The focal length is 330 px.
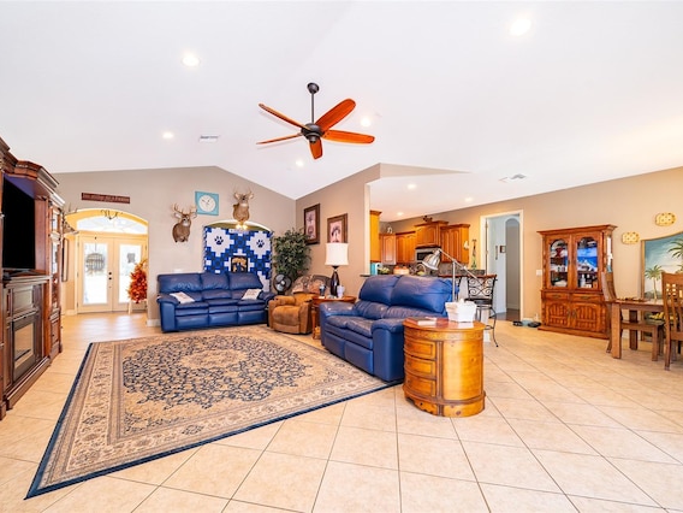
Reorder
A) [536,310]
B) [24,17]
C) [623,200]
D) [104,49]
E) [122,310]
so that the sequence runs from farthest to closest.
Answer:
1. [122,310]
2. [536,310]
3. [623,200]
4. [104,49]
5. [24,17]

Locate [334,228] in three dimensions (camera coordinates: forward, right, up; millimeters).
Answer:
(6001, -140, 515)

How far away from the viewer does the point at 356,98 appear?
11.6ft

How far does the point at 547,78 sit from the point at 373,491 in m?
3.45

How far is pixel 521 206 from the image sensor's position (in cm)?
671

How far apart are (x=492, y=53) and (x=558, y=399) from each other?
9.53 feet

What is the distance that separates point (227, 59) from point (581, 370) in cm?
477

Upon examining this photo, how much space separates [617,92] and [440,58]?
1653mm

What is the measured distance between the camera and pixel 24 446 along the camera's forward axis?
1953mm

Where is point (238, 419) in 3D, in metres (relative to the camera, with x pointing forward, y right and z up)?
(2.33, -0.75, -1.18)

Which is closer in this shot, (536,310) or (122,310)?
(536,310)

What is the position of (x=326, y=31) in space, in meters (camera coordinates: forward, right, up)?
(2.75, -0.13, 1.88)

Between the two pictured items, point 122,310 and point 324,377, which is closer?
point 324,377

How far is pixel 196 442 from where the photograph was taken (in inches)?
79.3

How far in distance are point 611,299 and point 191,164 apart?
7.00m

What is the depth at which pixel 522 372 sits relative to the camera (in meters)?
3.53

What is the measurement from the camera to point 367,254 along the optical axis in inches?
207

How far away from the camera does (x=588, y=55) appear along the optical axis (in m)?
2.70

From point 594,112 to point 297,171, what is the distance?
4230mm

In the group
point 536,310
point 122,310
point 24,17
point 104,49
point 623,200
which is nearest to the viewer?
point 24,17

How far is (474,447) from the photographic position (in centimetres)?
207

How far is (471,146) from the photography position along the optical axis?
434cm

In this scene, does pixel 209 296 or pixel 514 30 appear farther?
pixel 209 296
